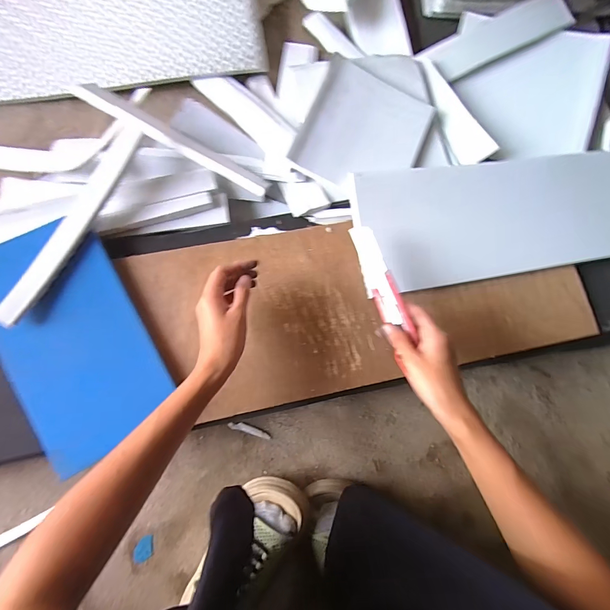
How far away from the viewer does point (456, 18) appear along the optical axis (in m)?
0.579

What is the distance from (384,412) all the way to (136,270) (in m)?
0.407

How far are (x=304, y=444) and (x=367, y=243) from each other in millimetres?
309

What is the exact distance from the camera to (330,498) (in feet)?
1.539

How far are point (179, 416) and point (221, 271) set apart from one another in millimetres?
153

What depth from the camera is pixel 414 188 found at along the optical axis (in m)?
0.490

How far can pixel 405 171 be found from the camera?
1.595ft

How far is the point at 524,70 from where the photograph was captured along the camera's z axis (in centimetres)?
55.0

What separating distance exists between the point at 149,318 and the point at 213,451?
219 mm

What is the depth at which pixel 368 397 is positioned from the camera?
522mm

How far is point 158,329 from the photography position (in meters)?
0.429

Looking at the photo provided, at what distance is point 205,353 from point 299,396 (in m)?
0.148

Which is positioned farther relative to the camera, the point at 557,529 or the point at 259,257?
the point at 259,257

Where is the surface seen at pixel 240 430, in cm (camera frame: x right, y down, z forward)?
(-9.6, 18.7, 50.6)

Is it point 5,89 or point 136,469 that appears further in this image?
point 5,89

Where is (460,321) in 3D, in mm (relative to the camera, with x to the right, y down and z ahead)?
(210, 22, 460)

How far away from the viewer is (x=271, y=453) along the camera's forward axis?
0.505m

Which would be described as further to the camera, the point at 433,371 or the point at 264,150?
the point at 264,150

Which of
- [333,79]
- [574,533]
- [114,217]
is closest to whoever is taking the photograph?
[574,533]

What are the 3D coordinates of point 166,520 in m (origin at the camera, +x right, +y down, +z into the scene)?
(-0.194, 0.302, 0.477)

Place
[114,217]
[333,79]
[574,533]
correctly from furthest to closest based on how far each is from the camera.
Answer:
[333,79]
[114,217]
[574,533]

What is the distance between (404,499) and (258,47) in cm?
73.7

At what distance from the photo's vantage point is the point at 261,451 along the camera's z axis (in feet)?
1.658
